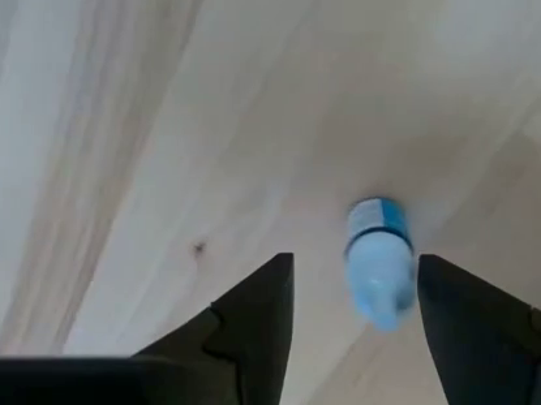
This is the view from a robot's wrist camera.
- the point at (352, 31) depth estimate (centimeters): 11.3
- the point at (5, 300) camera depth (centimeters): 17.2
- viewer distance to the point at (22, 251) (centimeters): 16.2
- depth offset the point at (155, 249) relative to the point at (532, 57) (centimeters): 4.5
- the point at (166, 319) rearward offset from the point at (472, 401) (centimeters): 8.8
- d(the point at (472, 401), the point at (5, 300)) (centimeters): 16.8
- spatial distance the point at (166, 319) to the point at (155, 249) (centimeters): 2.9
